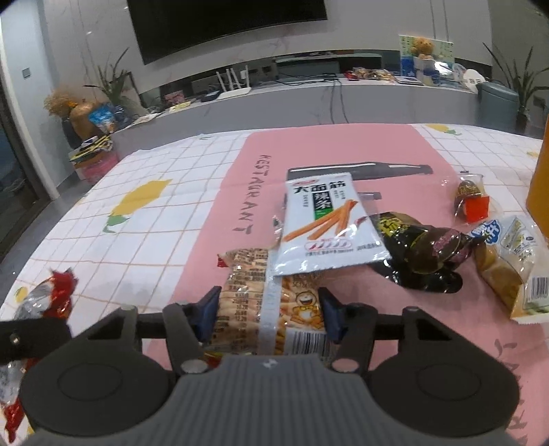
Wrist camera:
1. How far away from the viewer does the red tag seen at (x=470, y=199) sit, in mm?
Roughly 170 mm.
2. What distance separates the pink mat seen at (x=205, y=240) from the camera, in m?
Roughly 0.24 m.
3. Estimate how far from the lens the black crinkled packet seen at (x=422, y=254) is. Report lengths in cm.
Roughly 15 cm.
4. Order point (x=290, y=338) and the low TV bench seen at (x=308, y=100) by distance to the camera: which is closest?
Point (x=290, y=338).
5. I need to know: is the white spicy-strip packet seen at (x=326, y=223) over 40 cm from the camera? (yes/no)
No.
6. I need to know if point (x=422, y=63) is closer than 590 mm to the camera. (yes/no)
No.
